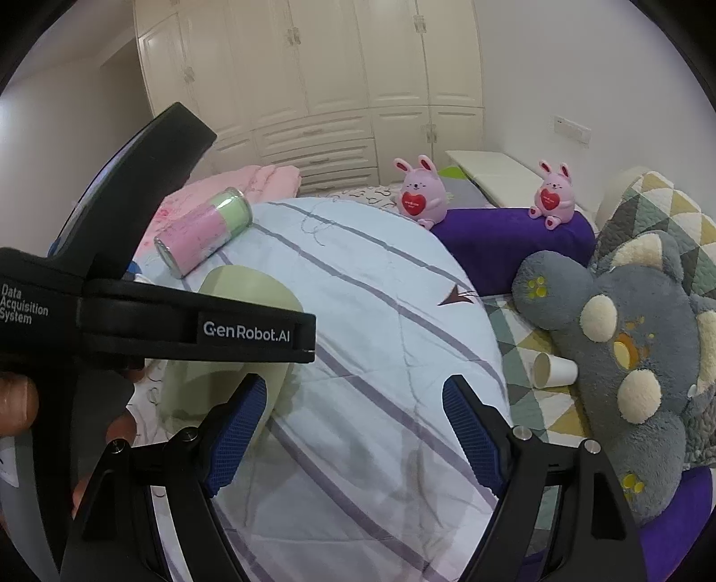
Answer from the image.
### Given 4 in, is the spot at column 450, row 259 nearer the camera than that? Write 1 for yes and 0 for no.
0

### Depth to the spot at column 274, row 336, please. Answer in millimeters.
99 mm

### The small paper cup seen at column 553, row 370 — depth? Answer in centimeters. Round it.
42 cm

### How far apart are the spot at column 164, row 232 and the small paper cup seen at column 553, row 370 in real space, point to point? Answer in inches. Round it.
26 in

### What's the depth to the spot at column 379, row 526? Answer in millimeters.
109 mm

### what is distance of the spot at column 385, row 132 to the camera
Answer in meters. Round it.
1.58 m

